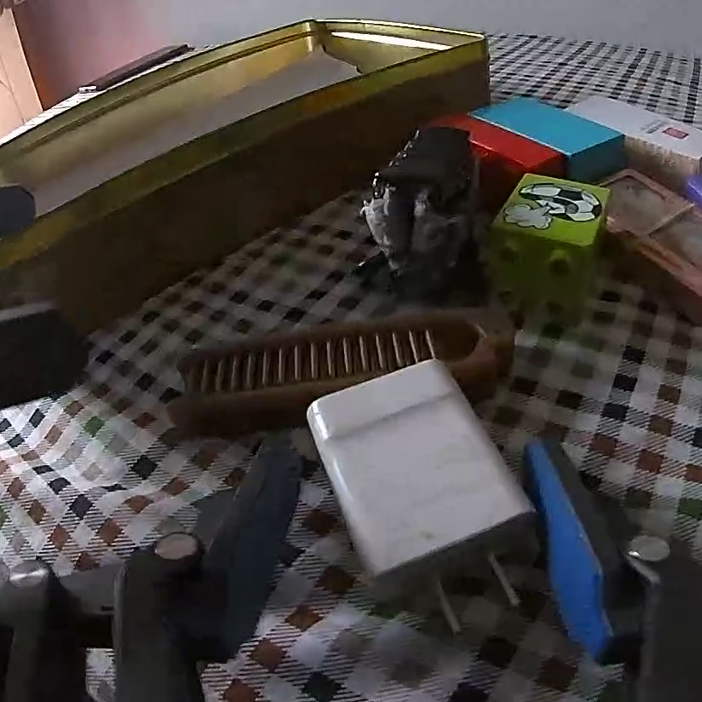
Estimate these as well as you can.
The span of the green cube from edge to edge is 3.1 centimetres.
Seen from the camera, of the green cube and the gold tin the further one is the gold tin.
